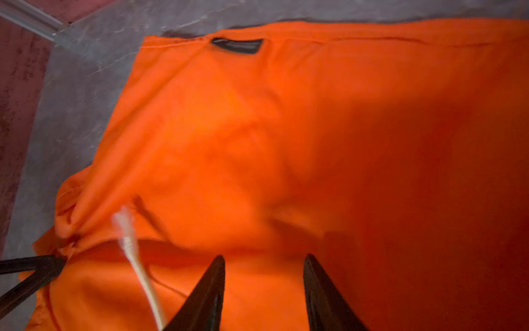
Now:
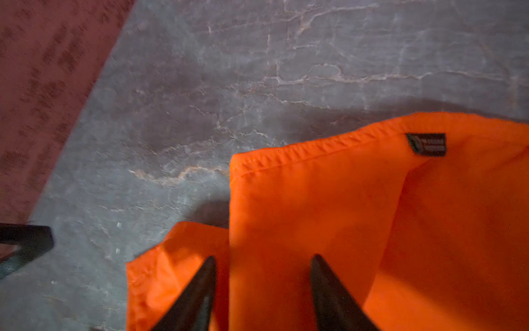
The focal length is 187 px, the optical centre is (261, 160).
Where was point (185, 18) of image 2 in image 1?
[83, 58]
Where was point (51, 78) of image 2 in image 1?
out of view
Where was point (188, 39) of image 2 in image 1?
[85, 80]
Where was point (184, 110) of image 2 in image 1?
[86, 151]
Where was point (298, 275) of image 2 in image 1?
moved
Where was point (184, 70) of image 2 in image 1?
[84, 111]
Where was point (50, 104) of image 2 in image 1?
out of view
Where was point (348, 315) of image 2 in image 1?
on the gripper
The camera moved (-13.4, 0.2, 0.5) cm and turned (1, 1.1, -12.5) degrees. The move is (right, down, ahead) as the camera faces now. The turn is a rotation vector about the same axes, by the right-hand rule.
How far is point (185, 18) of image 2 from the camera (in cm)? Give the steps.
Match in image 1: (83, 58)
Lens distortion: small, but non-square pixels can throw off triangulation
Depth ≈ 29.4 cm
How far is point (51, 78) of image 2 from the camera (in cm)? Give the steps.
Match in image 1: out of view, so can't triangulate
Depth ≈ 35.3 cm
